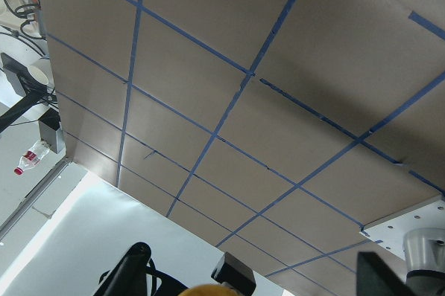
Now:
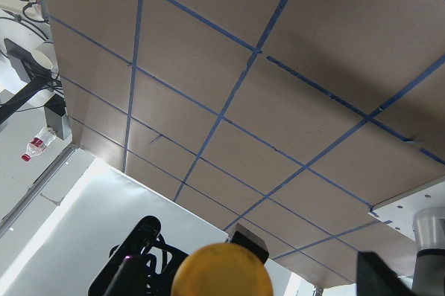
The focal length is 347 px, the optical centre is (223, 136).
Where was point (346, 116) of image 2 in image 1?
[337, 138]
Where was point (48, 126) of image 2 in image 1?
[42, 139]
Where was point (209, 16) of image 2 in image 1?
[204, 39]
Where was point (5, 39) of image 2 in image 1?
[2, 54]
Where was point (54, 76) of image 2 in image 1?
[49, 91]
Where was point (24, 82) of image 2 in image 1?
[20, 96]
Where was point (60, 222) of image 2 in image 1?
[50, 235]
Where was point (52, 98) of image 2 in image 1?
[47, 112]
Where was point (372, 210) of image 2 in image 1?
[363, 230]
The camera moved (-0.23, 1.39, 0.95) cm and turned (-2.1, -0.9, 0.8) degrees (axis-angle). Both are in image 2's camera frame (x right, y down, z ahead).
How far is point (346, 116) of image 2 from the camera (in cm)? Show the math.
Match in image 1: (337, 138)
Lens distortion: small
Corrected for the turn = (337, 138) rotated by (2.1, 0.9, -0.8) degrees = (343, 124)
Shift in y = 124 - 116 = 8 px, too small to triangulate
Estimated depth ≈ 65.8 cm
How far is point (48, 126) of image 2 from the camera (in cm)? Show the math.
Match in image 1: (42, 139)
Lens distortion: small
Corrected for the turn = (42, 139) rotated by (2.1, 0.9, -0.8) degrees = (49, 129)
Shift in y = 129 - 126 = 3 px, too small to triangulate
Estimated depth ≈ 143.6 cm
